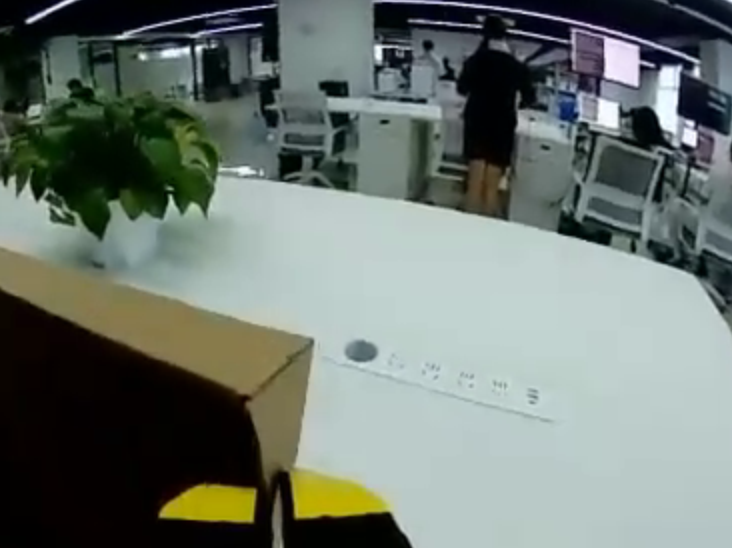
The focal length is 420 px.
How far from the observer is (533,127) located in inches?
110.05

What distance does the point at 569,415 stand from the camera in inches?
16.46

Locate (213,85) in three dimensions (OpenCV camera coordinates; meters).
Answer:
(-2.065, -2.753, 5.316)

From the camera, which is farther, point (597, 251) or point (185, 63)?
point (185, 63)

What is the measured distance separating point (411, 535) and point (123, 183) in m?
0.58

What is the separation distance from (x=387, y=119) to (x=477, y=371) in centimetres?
276.4

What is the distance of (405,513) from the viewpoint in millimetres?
307

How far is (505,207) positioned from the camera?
110.67 inches

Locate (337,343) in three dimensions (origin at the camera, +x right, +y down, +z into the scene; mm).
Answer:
(-34, 83, 504)

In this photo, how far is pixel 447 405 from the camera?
42.4 cm

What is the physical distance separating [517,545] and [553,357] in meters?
0.28

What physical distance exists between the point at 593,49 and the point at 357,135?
2.00 metres

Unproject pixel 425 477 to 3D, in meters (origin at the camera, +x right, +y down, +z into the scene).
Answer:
(0.059, 0.177, 0.341)

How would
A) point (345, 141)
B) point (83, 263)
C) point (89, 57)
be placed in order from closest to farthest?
point (83, 263) → point (345, 141) → point (89, 57)

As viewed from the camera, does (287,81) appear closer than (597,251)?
No

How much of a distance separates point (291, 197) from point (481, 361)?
66.0 cm

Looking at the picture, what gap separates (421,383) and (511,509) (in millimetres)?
178

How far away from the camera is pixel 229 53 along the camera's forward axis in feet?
17.03

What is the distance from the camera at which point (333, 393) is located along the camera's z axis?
0.43 meters

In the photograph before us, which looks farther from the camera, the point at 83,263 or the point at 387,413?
the point at 83,263

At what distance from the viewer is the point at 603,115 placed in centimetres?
269.2

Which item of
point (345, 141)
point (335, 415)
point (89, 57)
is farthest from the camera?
point (89, 57)

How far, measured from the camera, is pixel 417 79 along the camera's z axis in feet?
16.43
